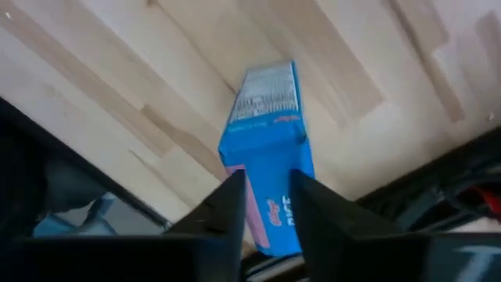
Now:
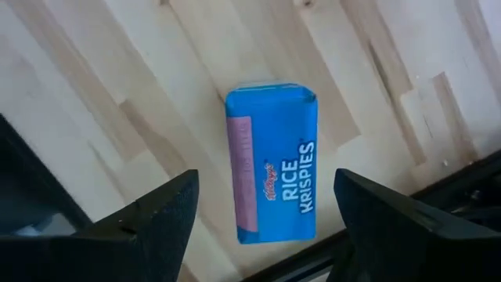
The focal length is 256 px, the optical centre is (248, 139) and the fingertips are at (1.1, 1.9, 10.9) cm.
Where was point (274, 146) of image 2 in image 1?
[272, 185]
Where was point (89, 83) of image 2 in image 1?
[109, 95]
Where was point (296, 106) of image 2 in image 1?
[287, 147]
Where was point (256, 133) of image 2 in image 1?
[253, 178]
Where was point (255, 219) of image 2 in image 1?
[266, 239]
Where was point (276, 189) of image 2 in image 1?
[281, 217]
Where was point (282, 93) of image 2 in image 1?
[273, 130]
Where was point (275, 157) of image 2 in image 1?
[274, 194]
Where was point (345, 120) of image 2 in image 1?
[366, 88]
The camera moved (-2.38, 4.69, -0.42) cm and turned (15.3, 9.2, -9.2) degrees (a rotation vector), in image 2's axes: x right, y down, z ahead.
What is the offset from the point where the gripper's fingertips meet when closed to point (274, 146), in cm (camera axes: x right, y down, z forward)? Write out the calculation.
Match in image 1: (272, 185)
Lens distortion: small
Without the rotation = (272, 185) rotated by (-15.3, -9.2, 9.2) degrees = (217, 261)
Parallax in y = 261 − 146 = 115 px
Pixels from centre = 261 − 139 = 122 px
Depth = (focal length × move down − pixels from centre × move ahead) / parallax = (256 × 4.69 − 122 × (-0.42)) / 115 = (1200.64 − (-51.24)) / 115 = 1251.88 / 115 = 10.9 cm
Right of the camera = (x − centre x) × depth / focal length = (274 − 248) × 10.9 / 256 = 1.1 cm
Down from the camera = (y − centre y) × depth / focal length = (146 − 139) × 10.9 / 256 = 0.3 cm
From the fingertips = (right, down, depth) − fingertips = (1.1, 0.3, 10.9) − (1.1, 1.9, 10.9) = (0.0, -1.6, 0.0) cm
If I closed now, would that point be between the fingertips? maybe
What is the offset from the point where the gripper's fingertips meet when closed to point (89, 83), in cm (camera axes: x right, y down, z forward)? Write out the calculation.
Match in image 1: (109, 95)
Lens distortion: small
Without the rotation = (109, 95) rotated by (-15.3, -9.2, 9.2) degrees = (59, 136)
Parallax in y = 136 − 83 = 53 px
Pixels from centre = 136 − 139 = -3 px
Depth = (focal length × move down − pixels from centre × move ahead) / parallax = (256 × 4.69 − (-3) × (-0.42)) / 53 = (1200.64 − 1.26) / 53 = 1199.38 / 53 = 22.6 cm
Right of the camera ≈ -14.2 cm
Down from the camera ≈ -5.0 cm
From the fingertips = (right, down, depth) − fingertips = (-14.2, -5.0, 22.6) − (1.1, 1.9, 10.9) = (-15.3, -6.9, 11.7) cm
If I closed now, would that point be between the fingertips? no
